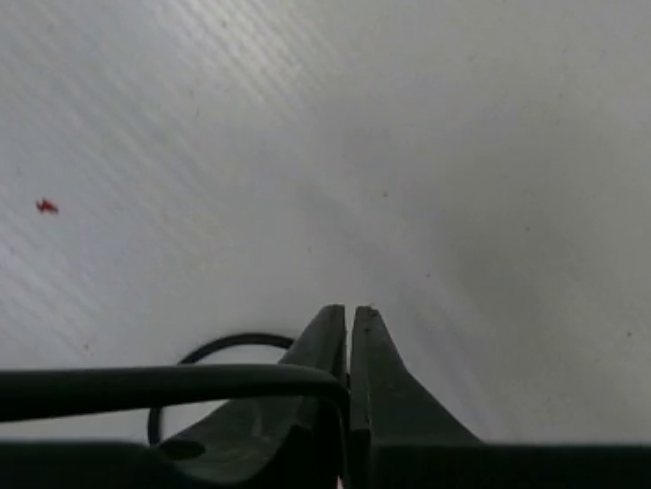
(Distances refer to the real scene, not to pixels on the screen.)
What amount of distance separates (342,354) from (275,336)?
0.088 meters

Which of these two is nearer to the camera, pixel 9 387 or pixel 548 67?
pixel 9 387

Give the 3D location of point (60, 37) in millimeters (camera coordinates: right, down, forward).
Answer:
(-69, -55, 186)

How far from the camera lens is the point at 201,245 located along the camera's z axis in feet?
0.644

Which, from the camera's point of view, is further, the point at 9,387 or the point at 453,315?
the point at 453,315

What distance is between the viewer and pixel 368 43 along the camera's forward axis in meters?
0.183

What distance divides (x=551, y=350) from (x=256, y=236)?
0.302 ft

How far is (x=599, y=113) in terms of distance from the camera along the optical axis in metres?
0.184

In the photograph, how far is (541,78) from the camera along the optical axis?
18.3 centimetres

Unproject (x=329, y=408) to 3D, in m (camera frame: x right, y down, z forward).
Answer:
(0.001, 0.022, 0.095)

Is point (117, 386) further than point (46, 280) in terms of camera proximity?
No

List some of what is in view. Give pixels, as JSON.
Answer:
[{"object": "cable", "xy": [60, 389]}]

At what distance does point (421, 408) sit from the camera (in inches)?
3.47

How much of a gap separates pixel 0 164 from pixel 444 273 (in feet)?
0.412

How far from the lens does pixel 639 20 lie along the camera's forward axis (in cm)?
17.9

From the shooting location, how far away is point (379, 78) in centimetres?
18.5

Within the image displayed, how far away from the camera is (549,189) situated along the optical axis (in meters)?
0.189

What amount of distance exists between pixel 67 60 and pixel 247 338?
0.090 metres
